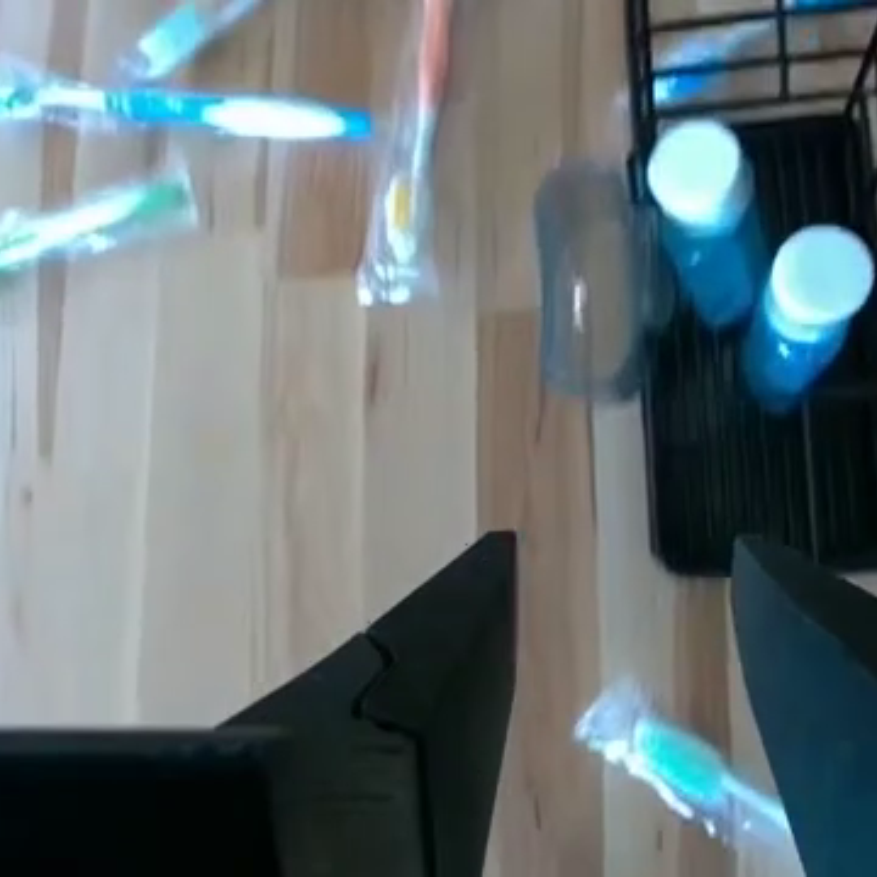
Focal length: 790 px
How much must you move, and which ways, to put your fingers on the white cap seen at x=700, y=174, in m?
0.025m right, then 0.052m up, then 0.104m forward
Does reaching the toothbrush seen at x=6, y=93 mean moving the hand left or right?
left
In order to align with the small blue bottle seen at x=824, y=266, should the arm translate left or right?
right
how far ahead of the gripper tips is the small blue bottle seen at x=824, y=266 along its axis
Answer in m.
0.087m
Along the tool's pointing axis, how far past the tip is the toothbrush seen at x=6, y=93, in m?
0.279m
